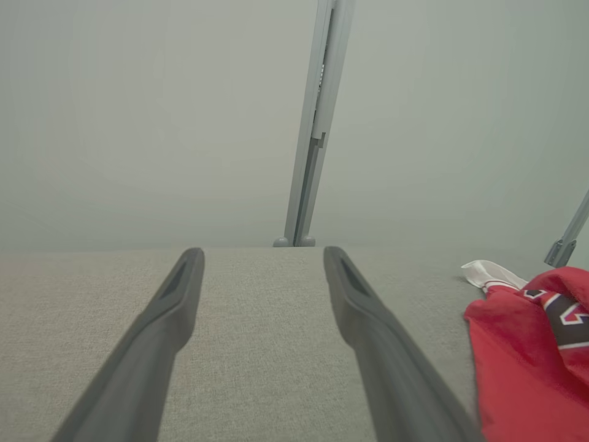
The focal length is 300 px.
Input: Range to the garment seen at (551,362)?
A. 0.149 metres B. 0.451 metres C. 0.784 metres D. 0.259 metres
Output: D
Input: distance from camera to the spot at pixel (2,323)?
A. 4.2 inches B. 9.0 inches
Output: B
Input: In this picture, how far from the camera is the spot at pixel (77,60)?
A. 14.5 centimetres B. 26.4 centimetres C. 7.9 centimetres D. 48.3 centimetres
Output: D
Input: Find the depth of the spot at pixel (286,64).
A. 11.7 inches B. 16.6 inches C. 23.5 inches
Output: C
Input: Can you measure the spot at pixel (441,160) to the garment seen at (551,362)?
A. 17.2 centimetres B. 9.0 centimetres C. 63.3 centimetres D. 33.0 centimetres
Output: C
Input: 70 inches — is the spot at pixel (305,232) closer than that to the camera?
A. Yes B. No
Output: A
